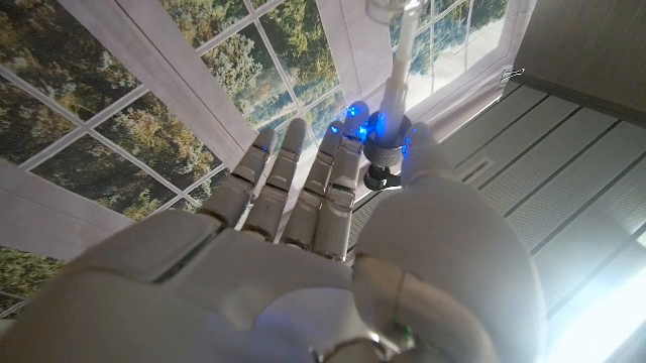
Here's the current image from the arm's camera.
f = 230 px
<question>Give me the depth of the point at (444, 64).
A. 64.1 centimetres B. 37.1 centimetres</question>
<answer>A. 64.1 centimetres</answer>
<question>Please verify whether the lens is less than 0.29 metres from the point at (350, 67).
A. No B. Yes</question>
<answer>A. No</answer>
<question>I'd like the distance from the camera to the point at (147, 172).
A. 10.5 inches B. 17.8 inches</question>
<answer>B. 17.8 inches</answer>
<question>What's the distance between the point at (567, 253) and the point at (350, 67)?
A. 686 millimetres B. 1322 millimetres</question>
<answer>B. 1322 millimetres</answer>
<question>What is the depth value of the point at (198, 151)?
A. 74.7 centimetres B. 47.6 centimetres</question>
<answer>B. 47.6 centimetres</answer>
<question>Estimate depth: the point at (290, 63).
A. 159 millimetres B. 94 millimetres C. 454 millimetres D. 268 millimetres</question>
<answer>C. 454 millimetres</answer>
